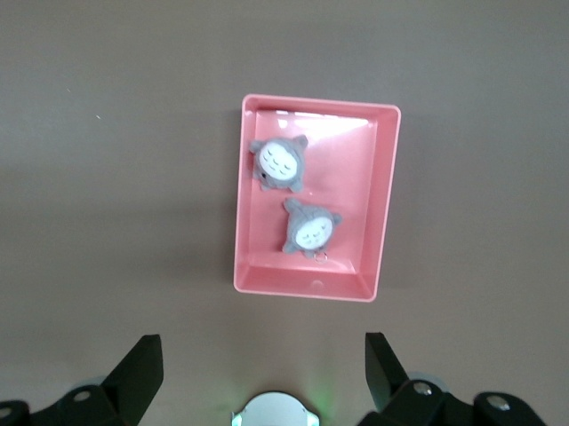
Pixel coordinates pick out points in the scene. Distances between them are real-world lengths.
Pixel 370,272 lies at a distance from pixel 208,84 of about 44.0 cm.
Pixel 308,224 lies at a distance from pixel 126,151 of about 36.5 cm.
Pixel 333,309 lies at a distance from pixel 392,302 of about 11.7 cm.
The z-distance from the camera to pixel 392,302 is 68.4 cm.
